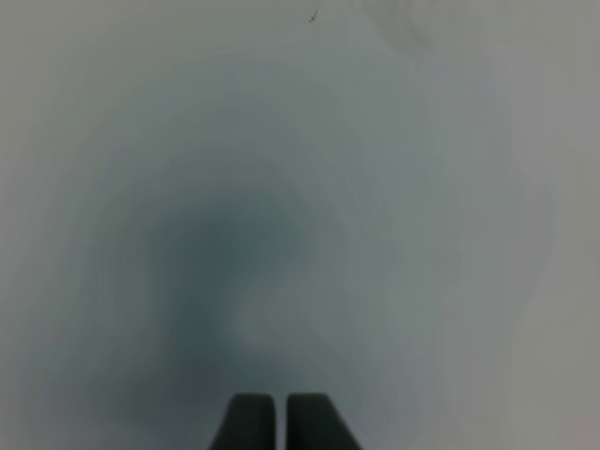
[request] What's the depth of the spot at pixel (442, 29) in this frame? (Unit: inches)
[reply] 12.4 inches.
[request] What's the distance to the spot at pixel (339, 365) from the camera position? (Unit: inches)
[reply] 12.0 inches.
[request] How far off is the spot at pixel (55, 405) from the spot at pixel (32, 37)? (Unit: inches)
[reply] 5.2 inches.
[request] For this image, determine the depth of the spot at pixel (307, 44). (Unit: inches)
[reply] 12.1 inches.
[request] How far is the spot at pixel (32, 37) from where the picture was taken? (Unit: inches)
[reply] 11.4 inches.
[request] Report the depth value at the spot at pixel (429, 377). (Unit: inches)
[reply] 12.2 inches.
